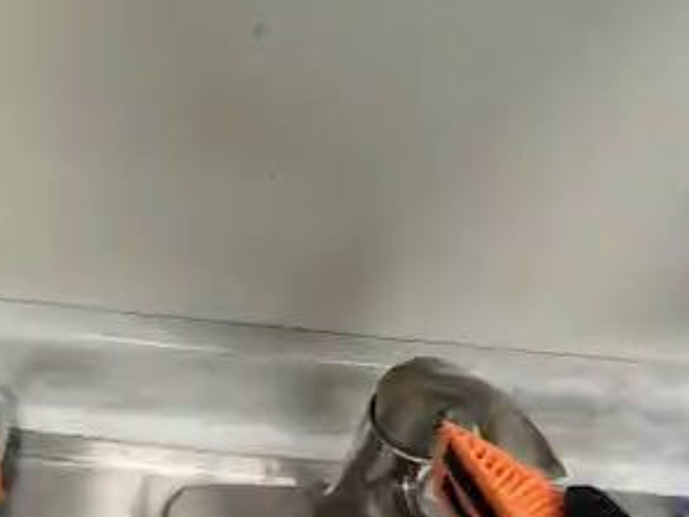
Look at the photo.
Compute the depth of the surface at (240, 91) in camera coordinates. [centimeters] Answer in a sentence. The distance from the camera to the surface at (240, 91) is 27.4 centimeters.
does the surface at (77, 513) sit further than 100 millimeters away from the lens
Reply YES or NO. YES
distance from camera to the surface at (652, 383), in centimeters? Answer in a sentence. Measured from the camera, the surface at (652, 383) is 44.9 centimeters away.
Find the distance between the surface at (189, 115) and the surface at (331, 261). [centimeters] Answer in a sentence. Measured in 3D, the distance from the surface at (189, 115) to the surface at (331, 261) is 12.9 centimeters.
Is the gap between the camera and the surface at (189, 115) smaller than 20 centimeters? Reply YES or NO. NO
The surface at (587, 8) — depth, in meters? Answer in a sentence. The range from the camera to the surface at (587, 8) is 0.270 meters.
